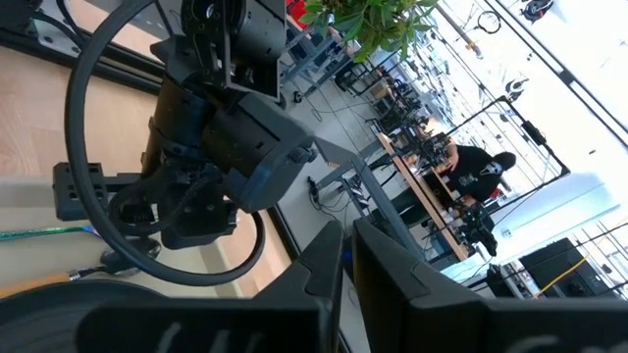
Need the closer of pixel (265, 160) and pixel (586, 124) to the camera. Pixel (265, 160).
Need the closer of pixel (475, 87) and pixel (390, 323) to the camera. Pixel (390, 323).
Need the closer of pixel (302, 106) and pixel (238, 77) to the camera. Pixel (238, 77).
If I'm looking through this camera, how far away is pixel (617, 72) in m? 3.34 m.
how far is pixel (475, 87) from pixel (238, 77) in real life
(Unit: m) 4.79 m.
